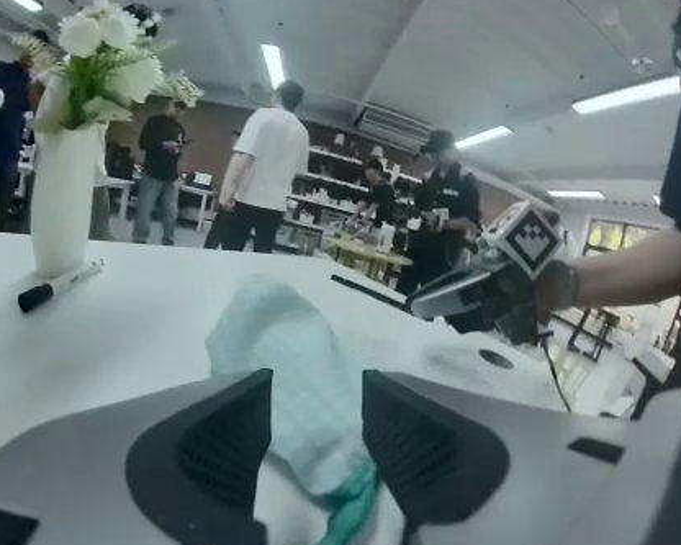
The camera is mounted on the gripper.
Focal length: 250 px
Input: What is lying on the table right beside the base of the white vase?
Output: A marker pen
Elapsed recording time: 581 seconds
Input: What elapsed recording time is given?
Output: 581 seconds
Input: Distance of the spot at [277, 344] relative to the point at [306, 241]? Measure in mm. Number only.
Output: 3838
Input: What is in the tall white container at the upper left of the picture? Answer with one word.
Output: flowers
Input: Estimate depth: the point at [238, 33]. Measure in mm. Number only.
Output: 2127
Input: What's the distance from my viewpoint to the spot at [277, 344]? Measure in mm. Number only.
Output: 173
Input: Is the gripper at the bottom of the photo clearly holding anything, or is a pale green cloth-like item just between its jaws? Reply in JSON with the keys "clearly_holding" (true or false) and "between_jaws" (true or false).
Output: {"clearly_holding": false, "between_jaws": true}
